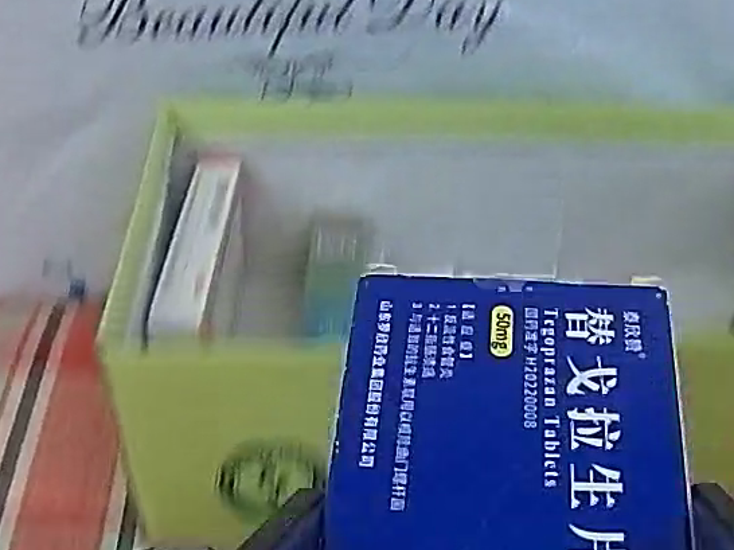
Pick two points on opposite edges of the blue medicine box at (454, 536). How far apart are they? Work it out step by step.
Physical size ≈ 5.2 cm
Edges: (321, 544), (691, 524)
Size in the image = sqrt((691 - 321)^2 + (544 - 524)^2) = 371 px
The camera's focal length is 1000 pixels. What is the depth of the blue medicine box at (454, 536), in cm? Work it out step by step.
Depth = focal length * physical size / size in the image = 1000 * 5.2 / 371 = 14.0 cm
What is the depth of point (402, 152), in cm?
41.4
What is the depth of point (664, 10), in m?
0.417
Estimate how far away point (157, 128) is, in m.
0.370
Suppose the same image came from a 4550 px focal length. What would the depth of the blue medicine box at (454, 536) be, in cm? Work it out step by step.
Depth = focal length * physical size / size in the image = 4550 * 5.2 / 371 = 63.8 cm
